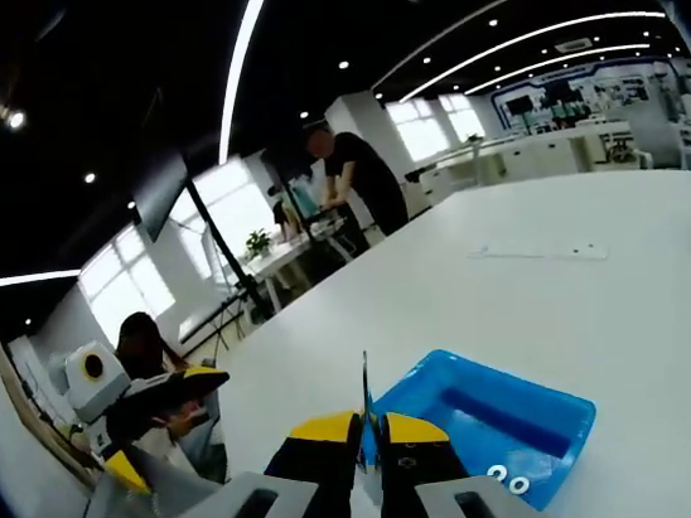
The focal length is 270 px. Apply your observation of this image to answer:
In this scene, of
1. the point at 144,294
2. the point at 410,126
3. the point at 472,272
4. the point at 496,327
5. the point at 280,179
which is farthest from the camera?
the point at 410,126

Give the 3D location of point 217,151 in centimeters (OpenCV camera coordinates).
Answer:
(-207.5, -176.1, 371.3)

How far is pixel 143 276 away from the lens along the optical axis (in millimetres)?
3438

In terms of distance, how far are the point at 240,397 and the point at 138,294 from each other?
4377 mm

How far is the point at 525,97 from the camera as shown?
3.416 m

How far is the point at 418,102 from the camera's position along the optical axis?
5135mm

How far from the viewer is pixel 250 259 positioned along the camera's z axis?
10.690 feet

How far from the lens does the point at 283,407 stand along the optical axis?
13.62 inches

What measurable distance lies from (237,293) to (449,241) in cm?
68.0

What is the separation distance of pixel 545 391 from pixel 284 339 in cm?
53.7

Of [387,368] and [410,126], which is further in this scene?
[410,126]

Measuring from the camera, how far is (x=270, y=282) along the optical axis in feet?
6.947

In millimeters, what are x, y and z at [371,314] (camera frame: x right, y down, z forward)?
(48, 103, 485)

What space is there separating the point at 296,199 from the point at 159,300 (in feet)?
10.864

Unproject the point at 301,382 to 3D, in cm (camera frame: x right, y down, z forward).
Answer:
(-7.2, 19.3, 38.6)

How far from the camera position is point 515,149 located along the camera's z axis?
200.7cm

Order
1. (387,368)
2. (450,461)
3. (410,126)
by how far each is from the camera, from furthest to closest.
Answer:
1. (410,126)
2. (387,368)
3. (450,461)

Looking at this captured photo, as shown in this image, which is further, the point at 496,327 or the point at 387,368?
the point at 387,368

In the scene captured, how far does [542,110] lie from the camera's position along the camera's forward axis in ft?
10.993

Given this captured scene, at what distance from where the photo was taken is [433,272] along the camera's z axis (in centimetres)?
51.4

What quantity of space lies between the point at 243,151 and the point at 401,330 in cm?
459.5

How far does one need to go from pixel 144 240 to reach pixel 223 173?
1734 mm

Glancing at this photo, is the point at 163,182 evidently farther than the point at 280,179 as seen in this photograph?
No
